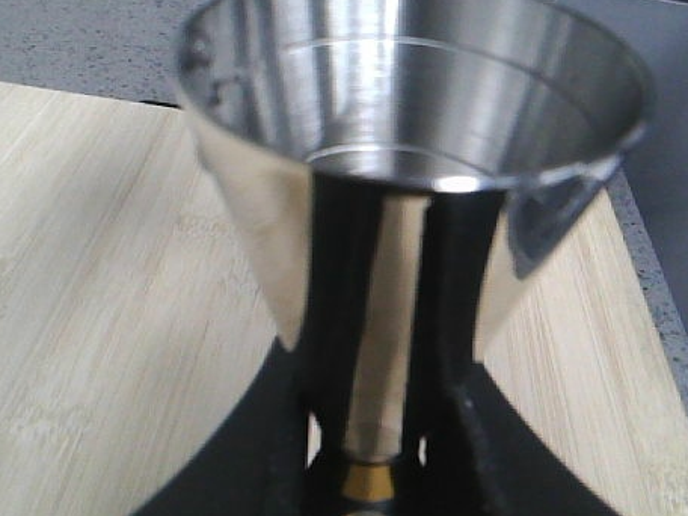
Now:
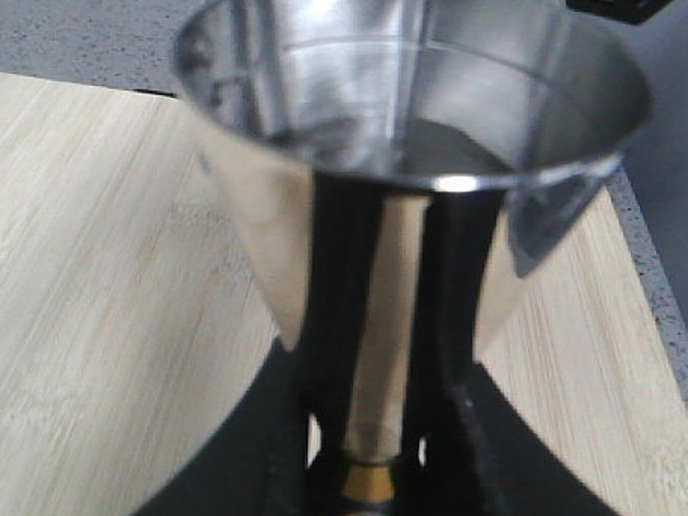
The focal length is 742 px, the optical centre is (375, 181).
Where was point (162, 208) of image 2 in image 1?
[169, 220]
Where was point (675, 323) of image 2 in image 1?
[679, 338]
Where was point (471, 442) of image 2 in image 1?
on the gripper
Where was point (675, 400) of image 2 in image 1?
[679, 416]
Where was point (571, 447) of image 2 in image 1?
[575, 462]
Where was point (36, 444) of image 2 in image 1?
[44, 455]
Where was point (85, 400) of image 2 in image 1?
[92, 411]
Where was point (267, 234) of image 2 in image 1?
moved
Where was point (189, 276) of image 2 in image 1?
[195, 288]
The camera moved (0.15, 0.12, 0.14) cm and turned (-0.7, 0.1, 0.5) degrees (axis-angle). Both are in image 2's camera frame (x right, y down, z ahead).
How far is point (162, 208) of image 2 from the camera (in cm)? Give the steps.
Match in image 1: (169, 220)
Lens distortion: small
Without the rotation = (169, 220) rotated by (0.7, -0.1, -0.5) degrees = (168, 213)
Disparity in x = 168 - 162 = 6 px, too small to triangulate
Depth by eye ≈ 24.7 cm
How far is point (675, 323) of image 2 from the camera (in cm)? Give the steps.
Match in image 1: (679, 338)
Lens distortion: small
Without the rotation = (679, 338) rotated by (0.7, -0.1, -0.5) degrees = (678, 326)
Disparity in x = 678 - 675 = 3 px, too small to triangulate
Depth by eye ≈ 26.3 cm
